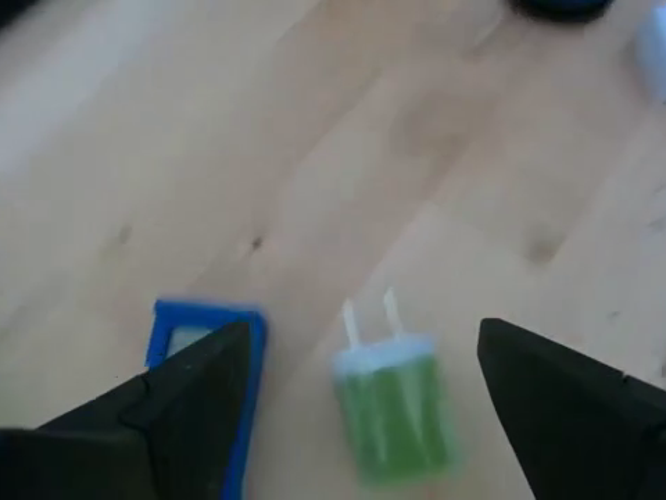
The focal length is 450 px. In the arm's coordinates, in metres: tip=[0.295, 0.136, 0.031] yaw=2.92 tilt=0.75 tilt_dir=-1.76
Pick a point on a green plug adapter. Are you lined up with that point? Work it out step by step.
Green plug adapter: at (391, 403)
Spot straight below the gripper: (359, 348)
Error right in the image ≈ 0.008 m
Error up in the image ≈ -0.015 m
Image right, in the arm's axes = (cos(yaw), sin(yaw)) = (cos(2.92), sin(2.92)) = (-0.976, 0.220)
Image up, in the arm's axes = (-sin(yaw), cos(yaw)) = (-0.220, -0.976)
Move = error right × image right + error up × image up = 0.008 × (-0.976, 0.220) + (-0.015) × (-0.220, -0.976) = (-0.005, 0.016) m
Goal = tip + move = (0.295, 0.136) + (-0.005, 0.016) = (0.290, 0.152) m
Length of the move = √((-0.005)² + 0.016²) = 0.017 m
Lined up (within 0.02 m)? 0.017 < 0.02, so yes
